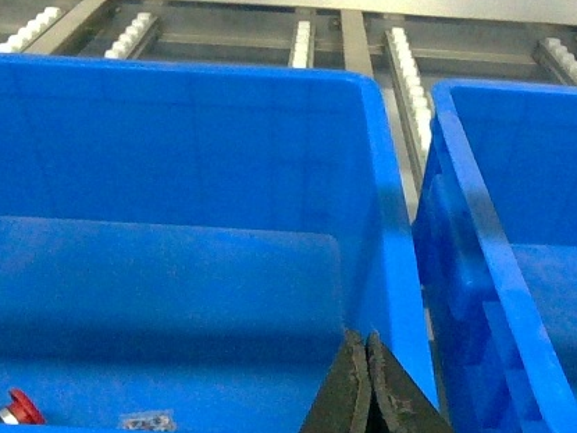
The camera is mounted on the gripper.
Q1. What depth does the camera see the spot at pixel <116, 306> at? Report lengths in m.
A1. The depth is 0.460 meters.

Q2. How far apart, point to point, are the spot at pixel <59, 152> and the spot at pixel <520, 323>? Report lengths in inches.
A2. Somewhere around 15.7 inches.

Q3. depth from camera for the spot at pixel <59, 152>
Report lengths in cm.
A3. The camera is 48.6 centimeters from the spot at pixel <59, 152>.

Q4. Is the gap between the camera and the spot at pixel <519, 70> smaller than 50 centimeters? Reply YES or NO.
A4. NO

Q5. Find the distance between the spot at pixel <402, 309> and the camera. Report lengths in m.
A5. The camera is 0.245 meters from the spot at pixel <402, 309>.

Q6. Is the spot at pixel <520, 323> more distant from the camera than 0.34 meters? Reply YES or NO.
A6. NO

